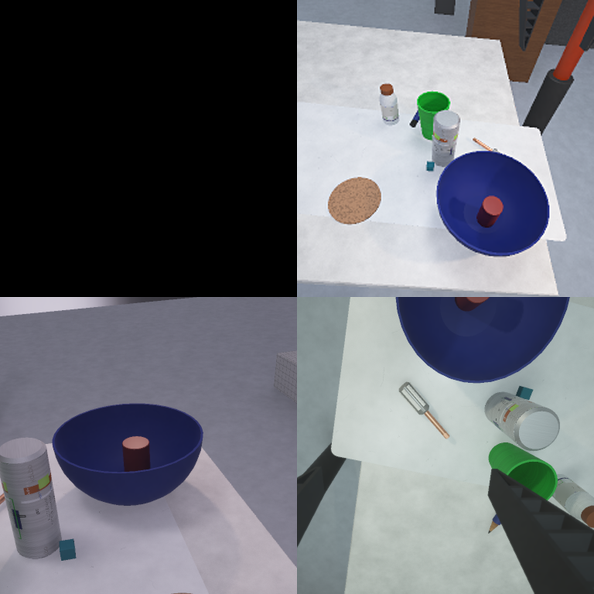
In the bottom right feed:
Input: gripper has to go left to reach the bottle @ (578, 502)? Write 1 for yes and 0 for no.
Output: 0
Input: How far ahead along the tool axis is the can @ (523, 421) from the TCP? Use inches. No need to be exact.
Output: Looks like 6 inches.
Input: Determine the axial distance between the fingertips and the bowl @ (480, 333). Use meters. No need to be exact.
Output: 0.28 meters ahead.
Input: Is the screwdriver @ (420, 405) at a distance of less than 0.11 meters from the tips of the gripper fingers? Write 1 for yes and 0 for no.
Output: 0
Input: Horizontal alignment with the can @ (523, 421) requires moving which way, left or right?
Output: The answer is right.
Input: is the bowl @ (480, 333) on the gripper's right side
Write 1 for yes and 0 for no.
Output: 1
